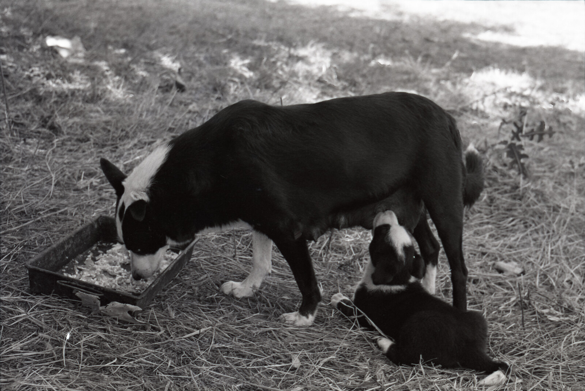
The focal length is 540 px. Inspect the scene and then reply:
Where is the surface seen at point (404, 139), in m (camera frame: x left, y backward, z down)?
(-0.67, -3.21, -0.33)

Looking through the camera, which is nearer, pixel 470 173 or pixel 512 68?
pixel 470 173

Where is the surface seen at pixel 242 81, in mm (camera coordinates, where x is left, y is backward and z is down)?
(599, -6449, -1357)

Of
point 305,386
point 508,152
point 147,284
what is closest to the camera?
point 305,386

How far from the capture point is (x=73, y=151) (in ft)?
16.0

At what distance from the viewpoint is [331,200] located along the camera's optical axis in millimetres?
3182

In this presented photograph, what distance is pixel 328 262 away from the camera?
13.3 feet

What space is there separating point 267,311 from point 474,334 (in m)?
1.25

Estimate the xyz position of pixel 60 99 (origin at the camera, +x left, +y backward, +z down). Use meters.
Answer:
(2.36, -5.52, -0.97)

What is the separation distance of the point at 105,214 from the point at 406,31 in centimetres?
653

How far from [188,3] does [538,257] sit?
21.9 ft

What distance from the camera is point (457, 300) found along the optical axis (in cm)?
345

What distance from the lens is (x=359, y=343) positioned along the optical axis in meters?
3.13

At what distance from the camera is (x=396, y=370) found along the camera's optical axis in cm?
292

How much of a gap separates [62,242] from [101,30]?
463 cm

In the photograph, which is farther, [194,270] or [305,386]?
[194,270]

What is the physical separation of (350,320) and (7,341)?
190 cm

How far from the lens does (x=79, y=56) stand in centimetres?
633

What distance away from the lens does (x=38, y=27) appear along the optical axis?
6.76 meters

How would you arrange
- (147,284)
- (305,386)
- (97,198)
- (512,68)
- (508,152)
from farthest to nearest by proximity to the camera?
(512,68)
(508,152)
(97,198)
(147,284)
(305,386)

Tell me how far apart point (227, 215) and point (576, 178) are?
4089 millimetres

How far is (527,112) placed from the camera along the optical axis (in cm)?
654
